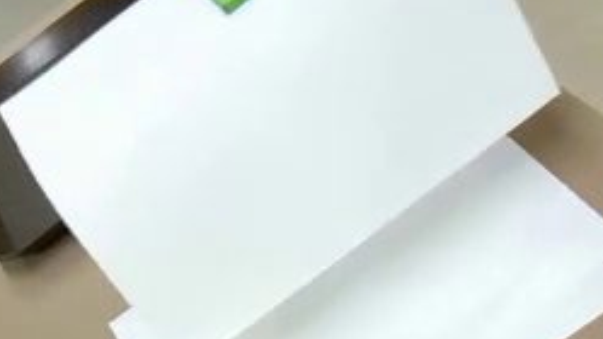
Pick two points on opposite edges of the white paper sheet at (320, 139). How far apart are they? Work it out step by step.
Physical span ≈ 15.5 cm
Opposite edges: (227, 15), (383, 224)
Span in the image = √((383 − 227)² + (224 − 15)²) = 261 px
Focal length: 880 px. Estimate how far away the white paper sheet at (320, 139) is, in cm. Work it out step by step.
Distance from the camera = focal length × physical span / span in the image = 880 × 15.5 / 261 = 52.3 cm
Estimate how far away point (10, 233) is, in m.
0.776
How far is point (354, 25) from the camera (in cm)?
49.1
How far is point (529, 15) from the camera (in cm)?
191.1
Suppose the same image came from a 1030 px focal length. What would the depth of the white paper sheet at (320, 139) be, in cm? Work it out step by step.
Distance from the camera = focal length × physical span / span in the image = 1030 × 15.5 / 261 = 61.2 cm
